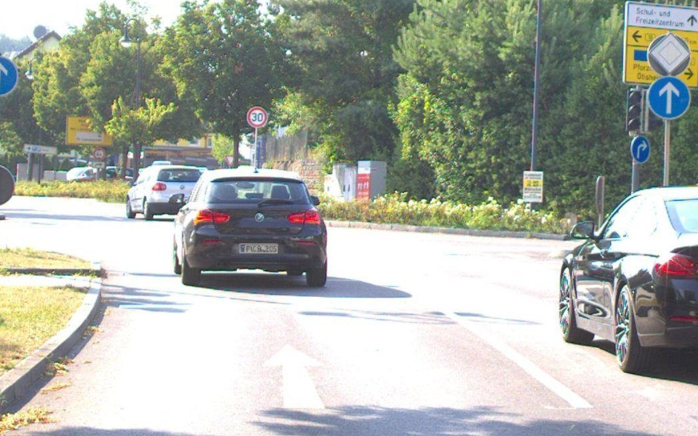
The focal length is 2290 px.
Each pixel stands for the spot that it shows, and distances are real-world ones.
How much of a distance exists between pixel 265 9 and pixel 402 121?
5541mm

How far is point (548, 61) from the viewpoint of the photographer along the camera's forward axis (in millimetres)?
55686

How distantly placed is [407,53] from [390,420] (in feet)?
183

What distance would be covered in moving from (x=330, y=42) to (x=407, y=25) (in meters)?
2.40

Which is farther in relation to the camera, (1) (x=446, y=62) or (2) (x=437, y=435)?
(1) (x=446, y=62)

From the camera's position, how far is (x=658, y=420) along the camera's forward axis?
543 inches

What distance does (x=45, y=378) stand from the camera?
49.6 feet

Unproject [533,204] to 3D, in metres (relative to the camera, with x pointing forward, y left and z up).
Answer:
(56.90, -4.57, 0.33)

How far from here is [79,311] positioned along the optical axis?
21070mm

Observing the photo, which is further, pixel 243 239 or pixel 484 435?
pixel 243 239

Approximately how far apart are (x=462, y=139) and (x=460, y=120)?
66 cm

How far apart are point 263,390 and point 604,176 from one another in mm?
39521

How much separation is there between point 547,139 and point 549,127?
1.02 ft

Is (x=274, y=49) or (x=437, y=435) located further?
(x=274, y=49)

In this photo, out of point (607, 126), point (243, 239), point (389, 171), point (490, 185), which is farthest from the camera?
point (389, 171)

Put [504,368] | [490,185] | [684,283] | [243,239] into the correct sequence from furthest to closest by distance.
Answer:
[490,185]
[243,239]
[504,368]
[684,283]

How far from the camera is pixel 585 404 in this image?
14641mm

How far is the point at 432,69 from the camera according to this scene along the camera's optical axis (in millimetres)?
60782

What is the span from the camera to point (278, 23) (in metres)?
69.8

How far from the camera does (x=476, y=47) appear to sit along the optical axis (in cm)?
5766

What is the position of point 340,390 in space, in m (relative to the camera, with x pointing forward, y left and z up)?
(15.34, 0.06, -1.15)

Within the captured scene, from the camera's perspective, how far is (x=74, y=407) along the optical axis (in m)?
14.2

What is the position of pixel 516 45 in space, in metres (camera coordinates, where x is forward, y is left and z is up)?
(56.47, -4.15, 4.22)
